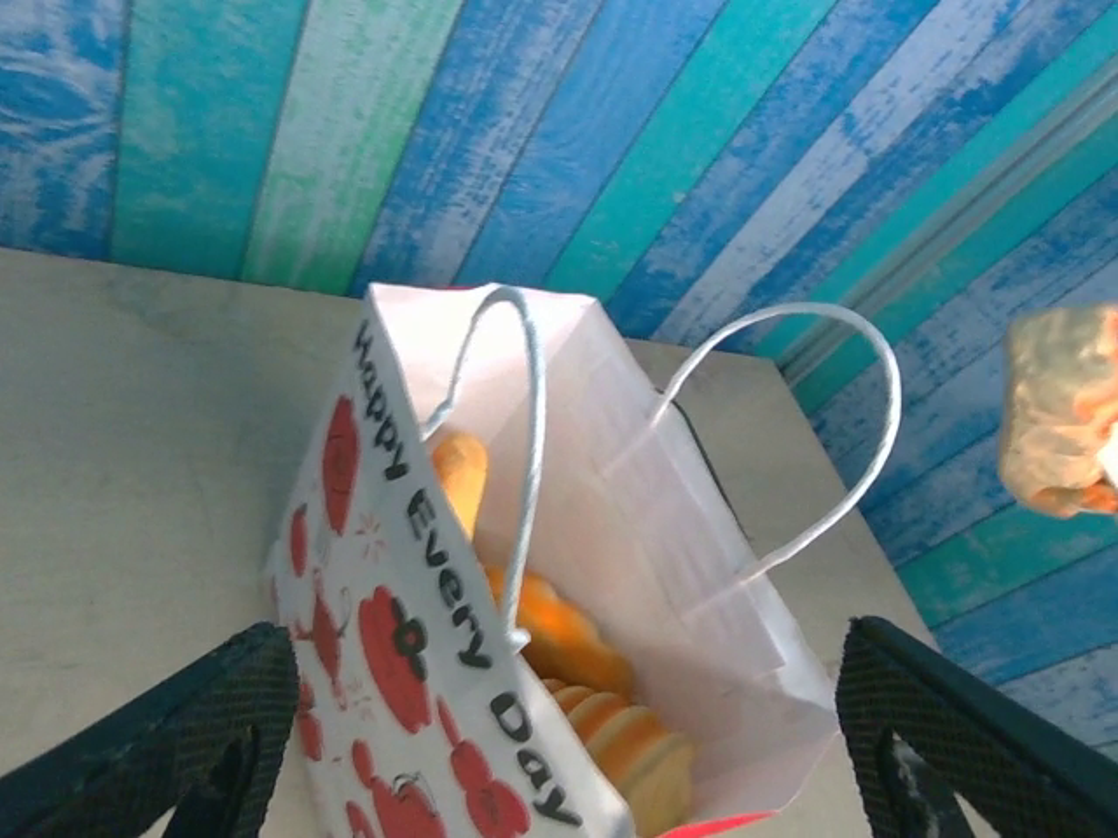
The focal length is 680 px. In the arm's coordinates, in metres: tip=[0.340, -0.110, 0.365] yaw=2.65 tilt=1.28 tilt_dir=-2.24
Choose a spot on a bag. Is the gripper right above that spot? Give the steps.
Bag: pixel (432, 734)
Spot straight below the gripper: below the image
Gap right in the image ≈ 0.039 m
Gap up in the image ≈ 0.044 m
Image right, in the arm's axes = (cos(yaw), sin(yaw)) = (cos(2.65), sin(2.65)) = (-0.882, 0.472)
Image up, in the arm's axes = (-sin(yaw), cos(yaw)) = (-0.472, -0.882)
Move = gap right * image right + gap up * image up = 0.039 * (-0.882, 0.472) + 0.044 * (-0.472, -0.882) = (-0.055, -0.020) m
Target = tip + move = (0.340, -0.110) + (-0.055, -0.020) = (0.285, -0.130) m
Length of the move = sqrt((-0.055)^2 + (-0.020)^2) = 0.059 m
Lined up (within 0.02 m)? 0.059 >= 0.02, so no
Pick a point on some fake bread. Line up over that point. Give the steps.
Fake bread: pixel (641, 758)
Spot straight below the gripper: below the image
Gap right in the image ≈ 0.112 m
Gap up in the image ≈ 0.041 m
Image right, in the arm's axes = (cos(yaw), sin(yaw)) = (cos(2.65), sin(2.65)) = (-0.882, 0.472)
Image up, in the arm's axes = (-sin(yaw), cos(yaw)) = (-0.472, -0.882)
Move = gap right * image right + gap up * image up = 0.112 * (-0.882, 0.472) + 0.041 * (-0.472, -0.882) = (-0.118, 0.017) m
Target = tip + move = (0.340, -0.110) + (-0.118, 0.017) = (0.222, -0.093) m
Length of the move = sqrt((-0.118)^2 + 0.017^2) = 0.119 m
Already lined up (within 0.02 m)? 0.119 >= 0.02, so no
